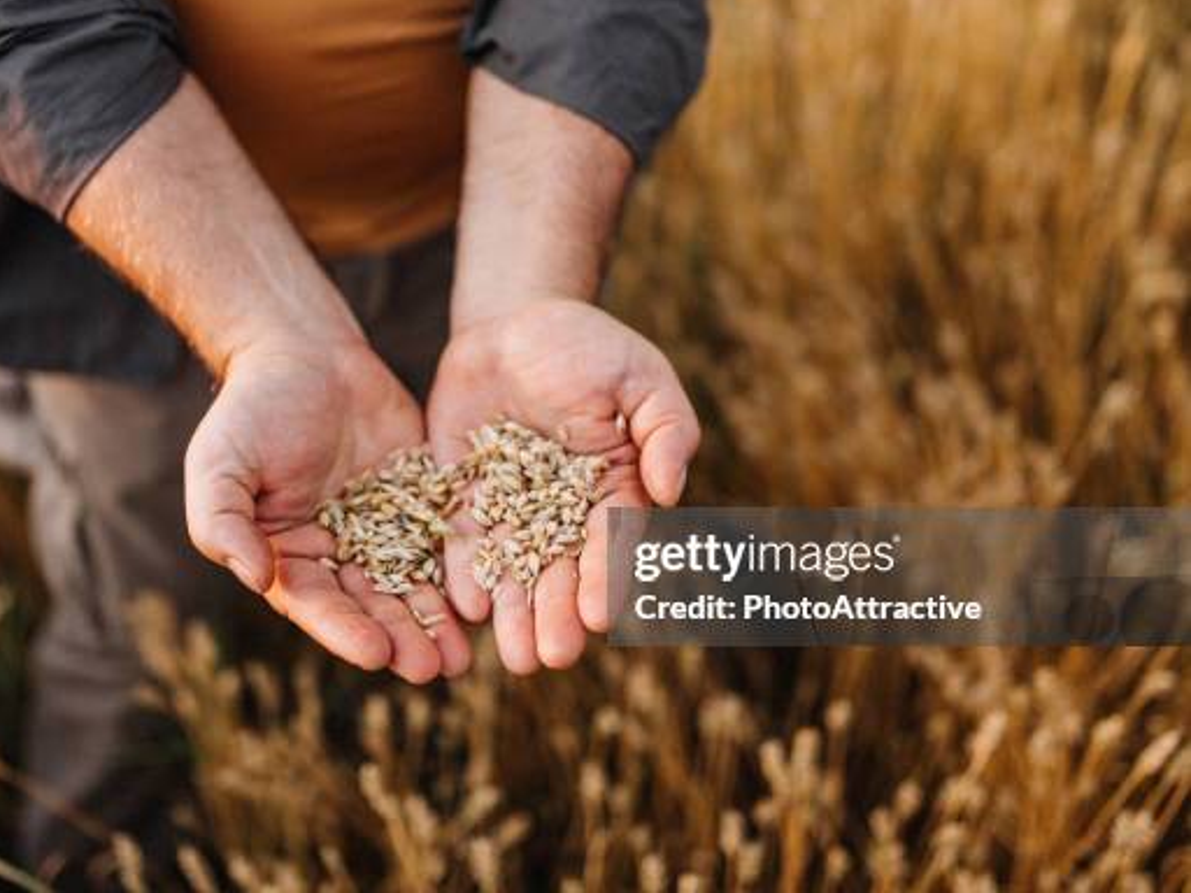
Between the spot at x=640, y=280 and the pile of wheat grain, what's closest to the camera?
The pile of wheat grain
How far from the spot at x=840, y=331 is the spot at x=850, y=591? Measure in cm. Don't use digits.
Twenty-four centimetres
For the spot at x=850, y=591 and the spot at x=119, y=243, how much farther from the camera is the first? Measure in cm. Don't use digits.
Twenty centimetres
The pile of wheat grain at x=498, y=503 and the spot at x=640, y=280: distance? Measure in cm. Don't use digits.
Fifty-one centimetres
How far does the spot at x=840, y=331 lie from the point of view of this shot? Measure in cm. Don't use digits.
One hundred thirty-six centimetres
